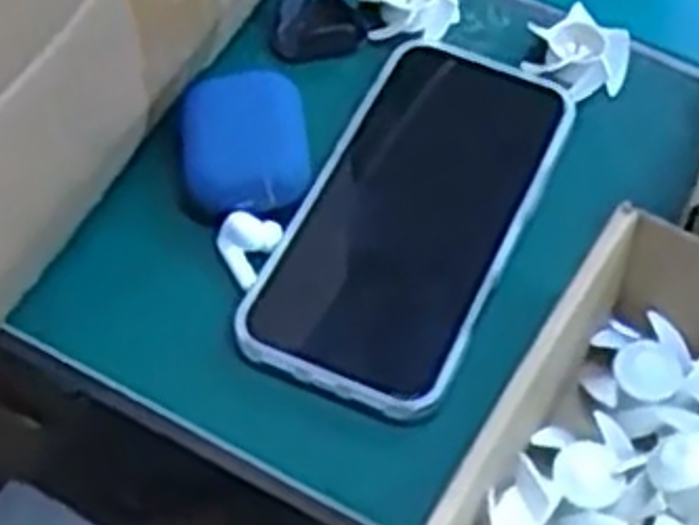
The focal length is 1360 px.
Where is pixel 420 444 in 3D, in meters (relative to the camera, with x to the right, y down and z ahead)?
(0.027, 0.066, 0.504)

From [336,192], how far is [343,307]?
47mm

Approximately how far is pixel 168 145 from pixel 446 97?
0.116 meters

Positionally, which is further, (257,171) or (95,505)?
(95,505)

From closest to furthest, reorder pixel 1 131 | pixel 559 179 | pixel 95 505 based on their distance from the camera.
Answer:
pixel 1 131 → pixel 559 179 → pixel 95 505

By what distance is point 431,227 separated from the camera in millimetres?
537

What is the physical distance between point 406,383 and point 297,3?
0.202 metres

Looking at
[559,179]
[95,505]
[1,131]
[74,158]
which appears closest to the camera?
[1,131]

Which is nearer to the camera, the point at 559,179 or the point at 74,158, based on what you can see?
the point at 74,158

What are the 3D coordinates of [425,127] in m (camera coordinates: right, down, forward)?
(0.032, -0.056, 0.560)

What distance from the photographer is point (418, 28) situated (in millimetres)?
597

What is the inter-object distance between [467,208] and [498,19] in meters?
0.126

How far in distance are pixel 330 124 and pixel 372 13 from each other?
70 mm

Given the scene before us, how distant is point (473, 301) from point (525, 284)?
4.5cm

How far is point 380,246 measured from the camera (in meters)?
0.536

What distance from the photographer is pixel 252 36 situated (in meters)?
0.595

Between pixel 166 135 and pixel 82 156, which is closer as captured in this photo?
pixel 82 156

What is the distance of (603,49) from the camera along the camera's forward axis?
0.584 metres

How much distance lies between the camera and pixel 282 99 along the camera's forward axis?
21.85 inches

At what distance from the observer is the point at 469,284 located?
20.14 inches

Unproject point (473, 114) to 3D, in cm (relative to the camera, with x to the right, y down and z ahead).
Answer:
(5.2, -6.2, 56.3)

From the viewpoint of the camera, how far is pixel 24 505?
1.951 ft

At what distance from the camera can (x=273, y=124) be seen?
0.550 meters
